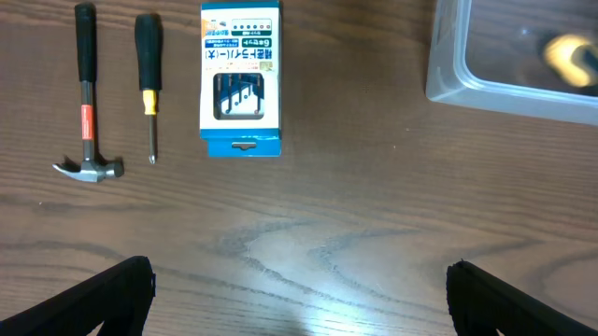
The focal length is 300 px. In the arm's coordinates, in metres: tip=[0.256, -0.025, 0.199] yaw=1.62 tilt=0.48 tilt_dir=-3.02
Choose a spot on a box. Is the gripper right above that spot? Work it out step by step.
Box: at (239, 99)
Going straight down, the gripper lands at: (308, 207)
Gap right in the picture ≈ -0.069 m
Gap up in the picture ≈ 0.107 m
Picture right, in the arm's axes = (cos(yaw), sin(yaw)) = (cos(1.62), sin(1.62)) = (-0.049, 0.999)
Picture up, in the arm's axes = (-sin(yaw), cos(yaw)) = (-0.999, -0.049)
Move = gap right · picture right + gap up · picture up = -0.069 · (-0.049, 0.999) + 0.107 · (-0.999, -0.049) = (-0.104, -0.074) m
Target = tip + move = (0.256, -0.025) + (-0.104, -0.074) = (0.152, -0.099) m
Length of the move = √((-0.104)² + (-0.074)²) = 0.128 m
Lined up (within 0.02 m)? 0.128 ≥ 0.02, so no
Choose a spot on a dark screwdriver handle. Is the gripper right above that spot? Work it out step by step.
Dark screwdriver handle: at (148, 27)
Going straight down, the gripper lands at: (308, 207)
Gap right in the picture ≈ -0.162 m
Gap up in the picture ≈ 0.179 m
Picture right, in the arm's axes = (cos(yaw), sin(yaw)) = (cos(1.62), sin(1.62)) = (-0.049, 0.999)
Picture up, in the arm's axes = (-sin(yaw), cos(yaw)) = (-0.999, -0.049)
Move = gap right · picture right + gap up · picture up = -0.162 · (-0.049, 0.999) + 0.179 · (-0.999, -0.049) = (-0.171, -0.171) m
Target = tip + move = (0.256, -0.025) + (-0.171, -0.171) = (0.085, -0.196) m
Length of the move = √((-0.171)² + (-0.171)²) = 0.242 m
Lined up (within 0.02 m)? 0.242 ≥ 0.02, so no
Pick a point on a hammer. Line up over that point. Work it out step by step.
Hammer: at (92, 172)
Going straight down, the gripper lands at: (308, 207)
Gap right in the picture ≈ -0.219 m
Gap up in the picture ≈ 0.033 m
Picture right, in the arm's axes = (cos(yaw), sin(yaw)) = (cos(1.62), sin(1.62)) = (-0.049, 0.999)
Picture up, in the arm's axes = (-sin(yaw), cos(yaw)) = (-0.999, -0.049)
Move = gap right · picture right + gap up · picture up = -0.219 · (-0.049, 0.999) + 0.033 · (-0.999, -0.049) = (-0.022, -0.220) m
Target = tip + move = (0.256, -0.025) + (-0.022, -0.220) = (0.234, -0.245) m
Length of the move = √((-0.022)² + (-0.220)²) = 0.221 m
Lined up to begin with (within 0.02 m)? 0.221 ≥ 0.02, so no
